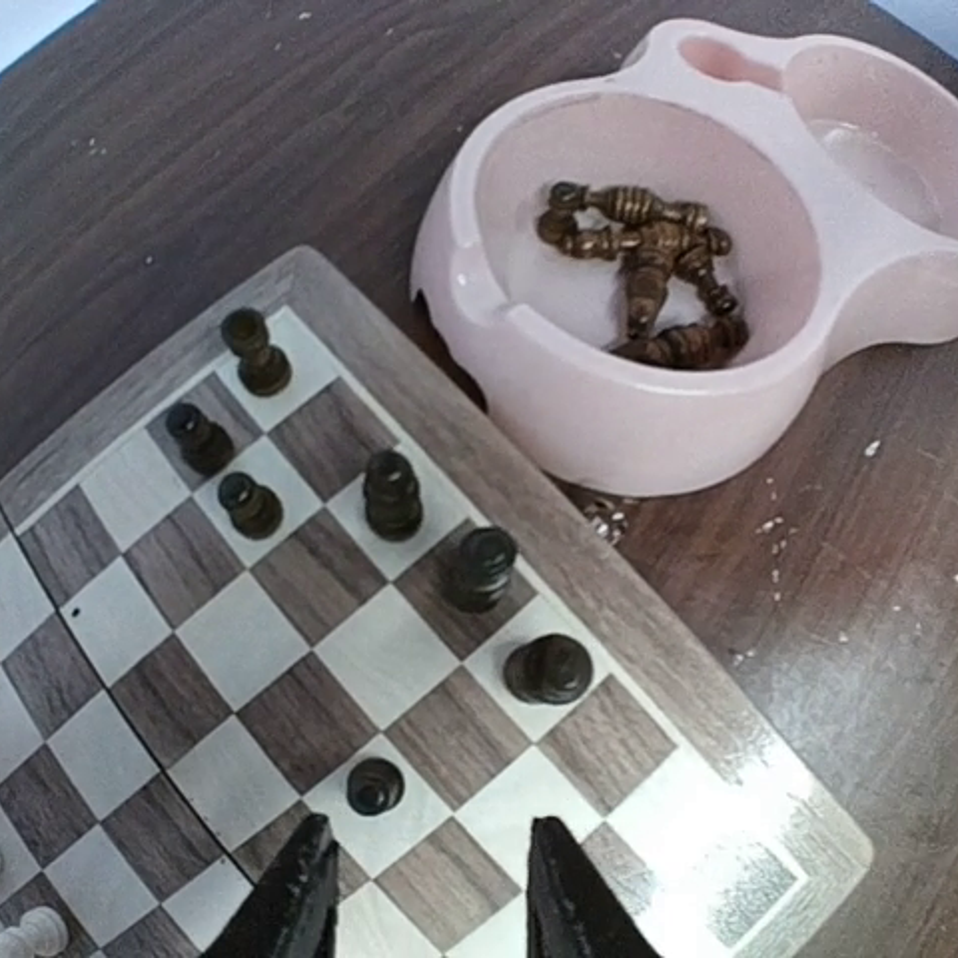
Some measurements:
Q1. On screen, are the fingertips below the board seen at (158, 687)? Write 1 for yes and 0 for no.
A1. 1.

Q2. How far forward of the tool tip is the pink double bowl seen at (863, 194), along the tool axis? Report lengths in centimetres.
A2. Close to 16.8cm.

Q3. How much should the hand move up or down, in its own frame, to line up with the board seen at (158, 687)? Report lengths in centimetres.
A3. Go 4.0cm down.

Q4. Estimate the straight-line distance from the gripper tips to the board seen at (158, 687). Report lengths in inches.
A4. I estimate 4.8in.

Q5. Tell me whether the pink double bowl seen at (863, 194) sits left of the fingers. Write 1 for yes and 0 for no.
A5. 0

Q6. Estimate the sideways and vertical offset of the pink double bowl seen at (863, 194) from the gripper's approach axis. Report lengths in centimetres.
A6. Shift 16.2cm right and 10.9cm up.

